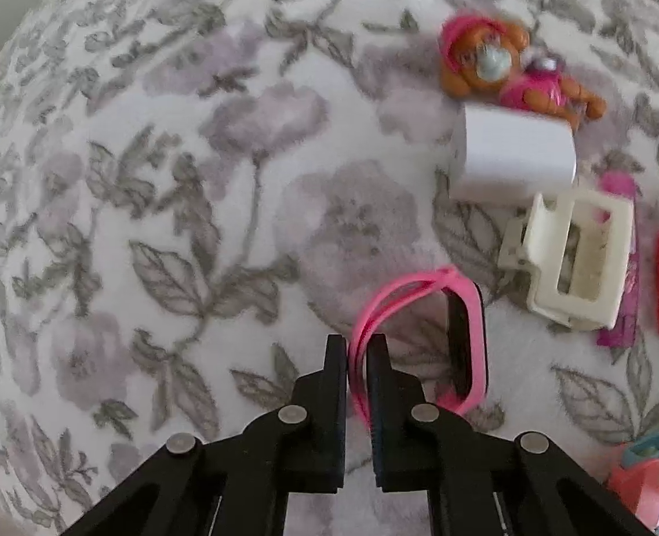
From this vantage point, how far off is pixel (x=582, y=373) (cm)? It's 12.0 centimetres away.
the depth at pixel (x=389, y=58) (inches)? 6.3 inches from the camera.
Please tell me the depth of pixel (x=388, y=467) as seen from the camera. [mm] 67 millimetres, roughly.
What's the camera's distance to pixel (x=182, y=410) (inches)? 5.9 inches from the camera.
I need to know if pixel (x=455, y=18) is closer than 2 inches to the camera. no
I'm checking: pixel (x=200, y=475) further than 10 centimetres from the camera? no
